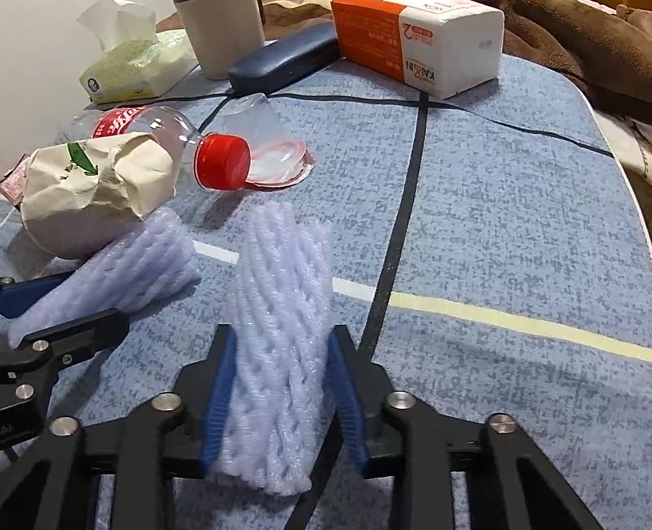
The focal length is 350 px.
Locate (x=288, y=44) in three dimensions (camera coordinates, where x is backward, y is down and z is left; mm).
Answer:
(-274, -204, 28)

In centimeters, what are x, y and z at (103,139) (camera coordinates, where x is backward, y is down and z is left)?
(-14.0, -6.3, 11.0)

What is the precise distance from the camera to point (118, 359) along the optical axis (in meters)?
0.134

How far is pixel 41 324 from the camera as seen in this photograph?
0.395 ft

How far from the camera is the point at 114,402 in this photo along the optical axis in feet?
0.399

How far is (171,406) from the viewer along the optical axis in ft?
0.237

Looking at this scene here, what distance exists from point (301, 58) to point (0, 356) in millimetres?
300

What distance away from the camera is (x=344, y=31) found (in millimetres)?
261

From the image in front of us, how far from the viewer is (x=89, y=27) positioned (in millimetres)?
270

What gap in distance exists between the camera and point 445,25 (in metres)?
0.182

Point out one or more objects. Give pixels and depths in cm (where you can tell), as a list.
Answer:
- red cap (224, 162): 15.9 cm
- clear plastic cup (269, 142)

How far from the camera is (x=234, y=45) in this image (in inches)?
10.83

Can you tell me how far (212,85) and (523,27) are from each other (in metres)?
0.512

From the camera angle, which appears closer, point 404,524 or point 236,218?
point 404,524

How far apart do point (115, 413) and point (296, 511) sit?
8.5 cm

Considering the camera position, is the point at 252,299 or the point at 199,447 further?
the point at 252,299

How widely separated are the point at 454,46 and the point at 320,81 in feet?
0.375

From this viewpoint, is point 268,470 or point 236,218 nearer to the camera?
point 268,470
